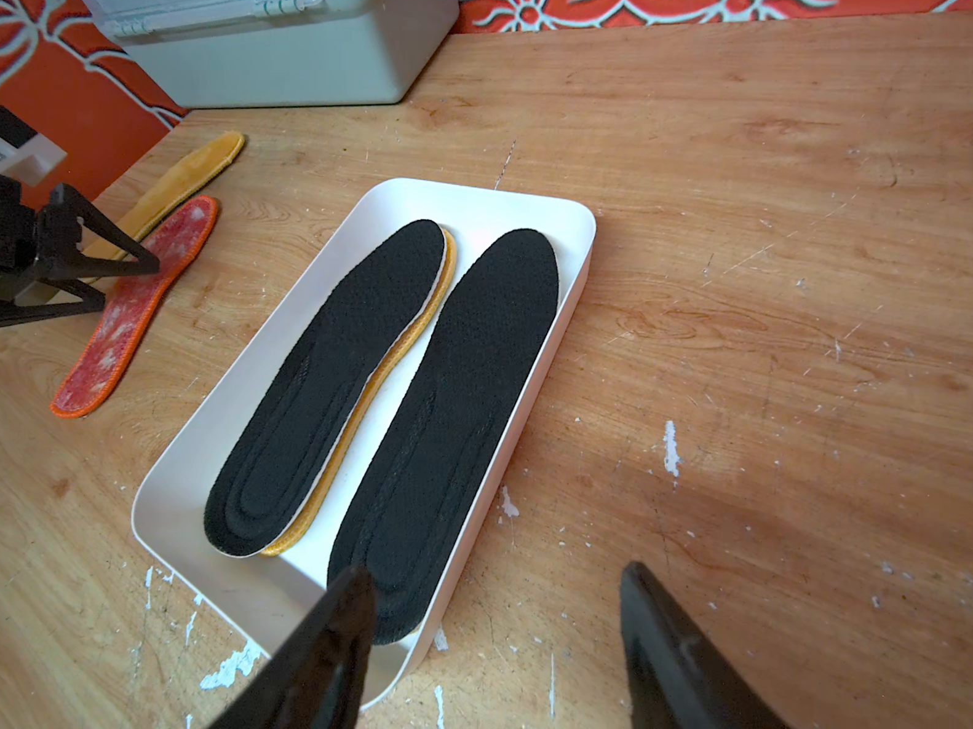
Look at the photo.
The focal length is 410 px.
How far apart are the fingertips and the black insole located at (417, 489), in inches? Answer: Approximately 5 inches.
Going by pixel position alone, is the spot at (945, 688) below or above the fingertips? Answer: Below.
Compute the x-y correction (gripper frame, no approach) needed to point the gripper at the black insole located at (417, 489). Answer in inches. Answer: Left by 2 inches, down by 3 inches.
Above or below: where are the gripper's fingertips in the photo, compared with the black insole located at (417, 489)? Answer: Below.
